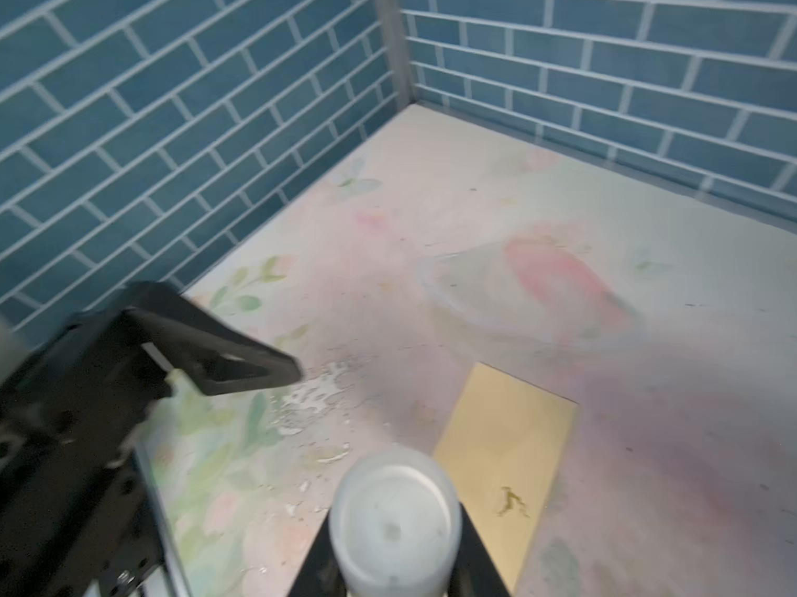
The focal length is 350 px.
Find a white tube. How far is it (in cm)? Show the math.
Position in the image: (395, 509)
Edge pixels: (329, 531), (461, 531)
Size in pixels = 461 - 329 = 132 px
Physical size ≈ 2.5 cm
Depth = focal length · physical size / size in pixels = 350 · 2.5 / 132 = 6.6 cm
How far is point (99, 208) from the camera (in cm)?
52.8
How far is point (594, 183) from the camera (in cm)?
50.0
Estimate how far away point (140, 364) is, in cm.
17.8
